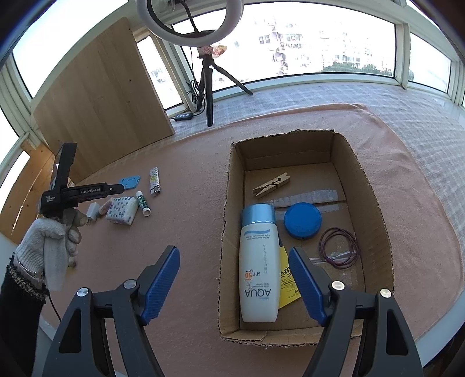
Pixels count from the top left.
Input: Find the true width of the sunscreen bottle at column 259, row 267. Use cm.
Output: 4.6
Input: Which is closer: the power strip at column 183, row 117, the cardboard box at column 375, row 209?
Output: cardboard box
